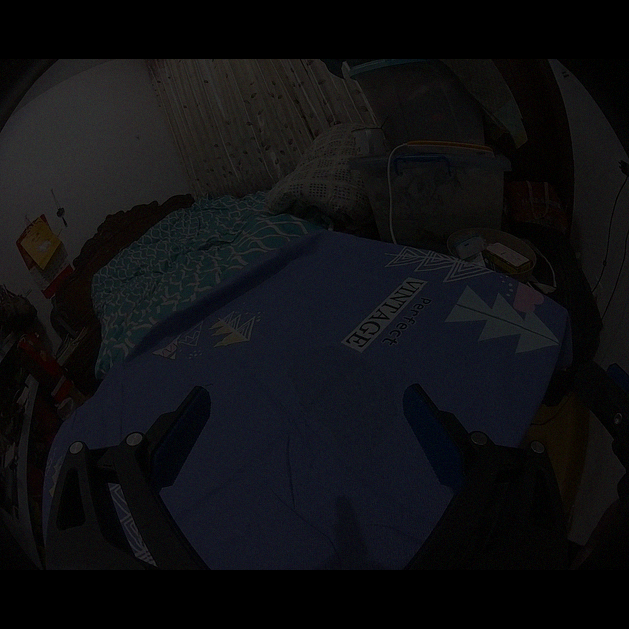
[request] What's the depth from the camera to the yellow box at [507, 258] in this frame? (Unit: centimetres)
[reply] 35.3 centimeters
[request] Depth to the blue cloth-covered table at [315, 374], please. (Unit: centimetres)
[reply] 28.4 centimeters
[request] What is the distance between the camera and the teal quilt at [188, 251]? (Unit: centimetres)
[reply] 117.0 centimeters
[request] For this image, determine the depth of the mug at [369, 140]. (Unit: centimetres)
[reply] 49.1 centimeters
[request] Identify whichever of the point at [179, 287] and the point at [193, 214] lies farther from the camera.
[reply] The point at [193, 214]
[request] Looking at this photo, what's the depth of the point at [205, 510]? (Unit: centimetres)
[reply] 17.7 centimeters
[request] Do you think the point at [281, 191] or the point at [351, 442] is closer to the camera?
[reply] The point at [351, 442]
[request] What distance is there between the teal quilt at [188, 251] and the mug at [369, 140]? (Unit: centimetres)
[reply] 107.1 centimeters
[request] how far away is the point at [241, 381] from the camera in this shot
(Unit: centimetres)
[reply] 31.5 centimeters
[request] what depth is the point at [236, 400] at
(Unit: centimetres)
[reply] 29.0 centimeters
